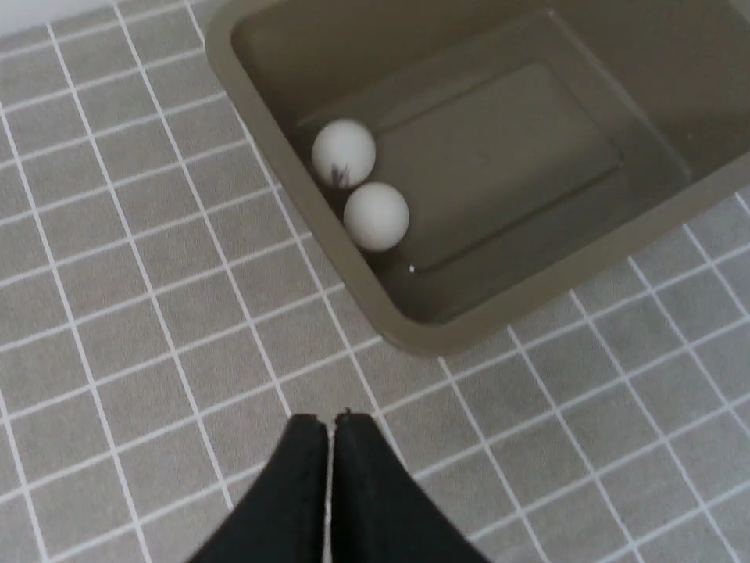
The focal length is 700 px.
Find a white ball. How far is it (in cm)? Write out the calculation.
Position in the image: (374, 217)
Edge pixels: (352, 193), (399, 240)
Apparent size = sqrt((399 - 352)**2 + (240 - 193)**2) = 66 px
Real size ~ 4.0 cm
Distance = focal length * real size / apparent size = 700 * 4.0 / 66 = 42.4 cm
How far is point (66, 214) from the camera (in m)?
0.438
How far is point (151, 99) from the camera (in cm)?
47.4
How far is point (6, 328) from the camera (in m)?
0.407
